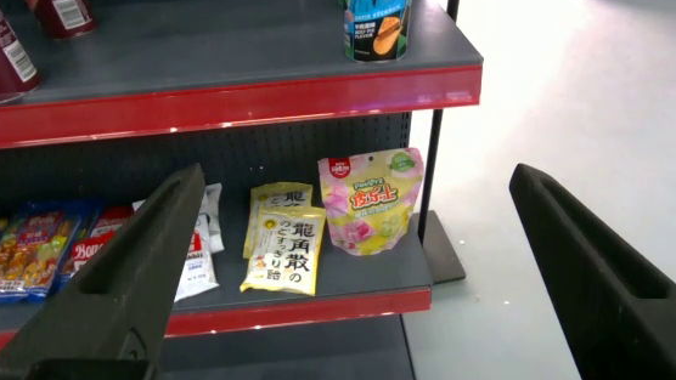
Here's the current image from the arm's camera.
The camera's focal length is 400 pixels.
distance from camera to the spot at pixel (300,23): 0.5 m
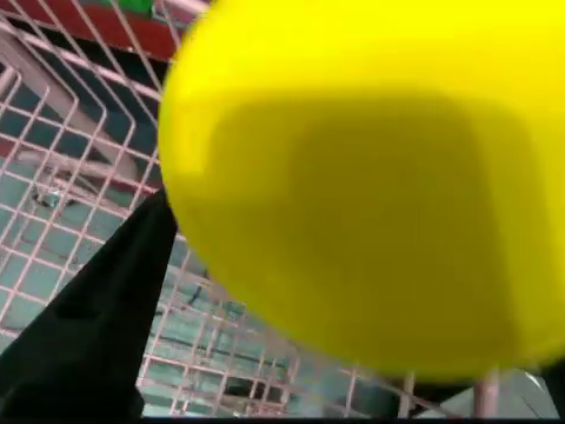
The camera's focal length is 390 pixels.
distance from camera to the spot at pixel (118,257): 0.1 m
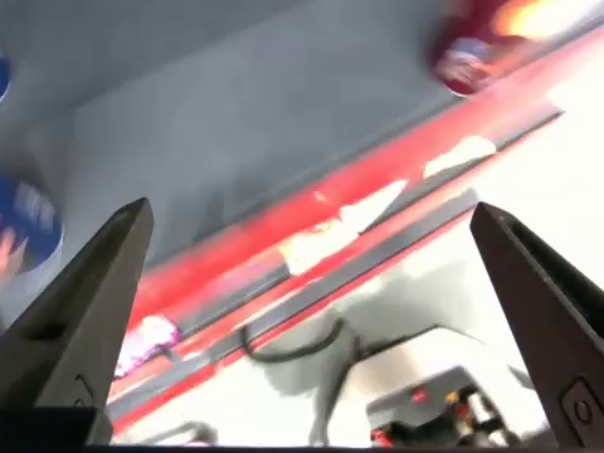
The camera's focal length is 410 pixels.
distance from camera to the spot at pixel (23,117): 0.3 m
